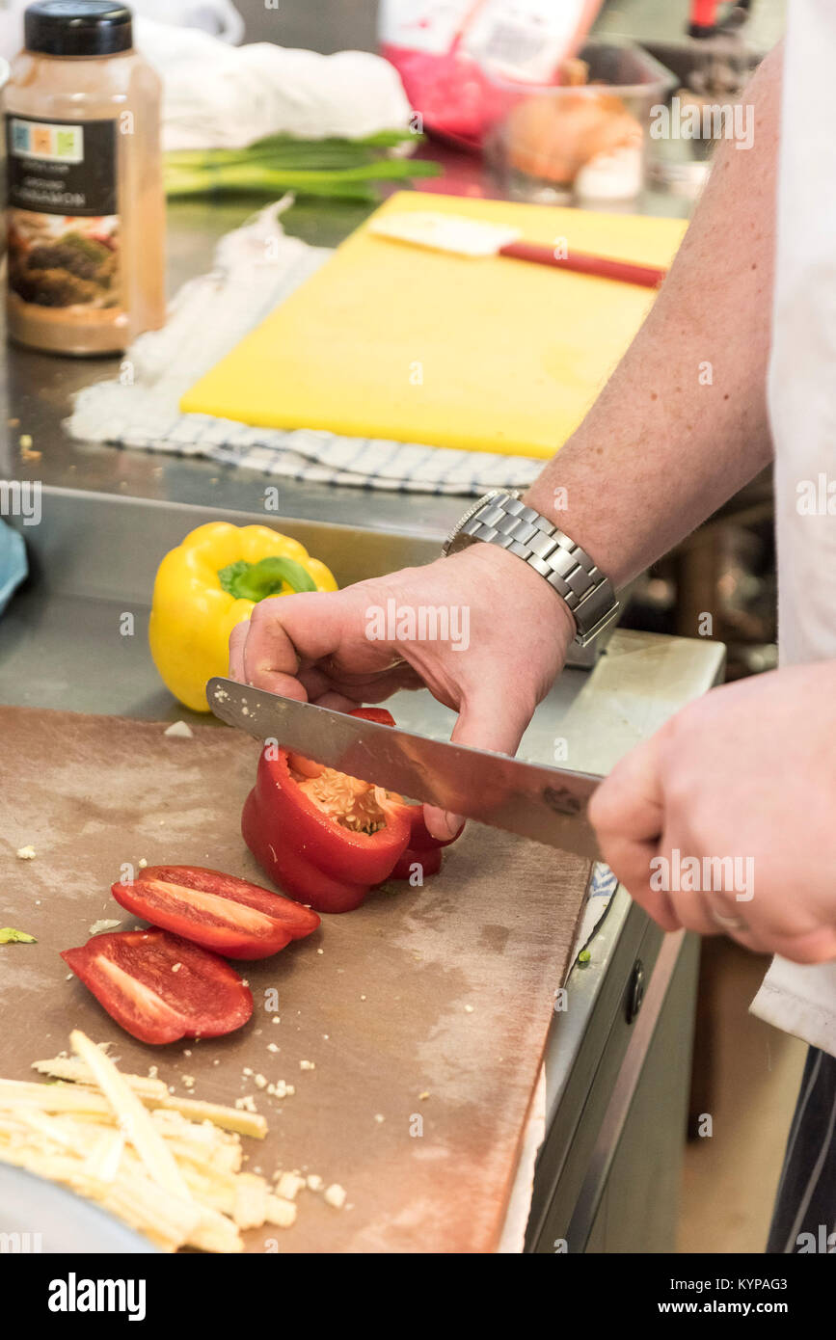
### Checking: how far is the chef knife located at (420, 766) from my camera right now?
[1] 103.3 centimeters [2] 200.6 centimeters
[1] 103.3 centimeters

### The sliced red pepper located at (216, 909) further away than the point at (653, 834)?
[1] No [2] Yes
[2] Yes

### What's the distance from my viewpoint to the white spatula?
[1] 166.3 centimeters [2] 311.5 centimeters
[1] 166.3 centimeters

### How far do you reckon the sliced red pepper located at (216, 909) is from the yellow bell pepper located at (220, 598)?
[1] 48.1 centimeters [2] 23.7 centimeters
[2] 23.7 centimeters

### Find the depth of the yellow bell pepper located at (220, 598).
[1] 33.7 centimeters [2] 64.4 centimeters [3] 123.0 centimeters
[3] 123.0 centimeters

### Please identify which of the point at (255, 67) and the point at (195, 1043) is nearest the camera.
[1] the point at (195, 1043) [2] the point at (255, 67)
[1] the point at (195, 1043)

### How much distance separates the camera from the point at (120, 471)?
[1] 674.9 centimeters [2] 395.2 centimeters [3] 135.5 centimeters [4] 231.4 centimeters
[3] 135.5 centimeters

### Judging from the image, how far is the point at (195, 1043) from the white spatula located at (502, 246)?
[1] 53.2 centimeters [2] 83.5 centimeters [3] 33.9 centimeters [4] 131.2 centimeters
[2] 83.5 centimeters

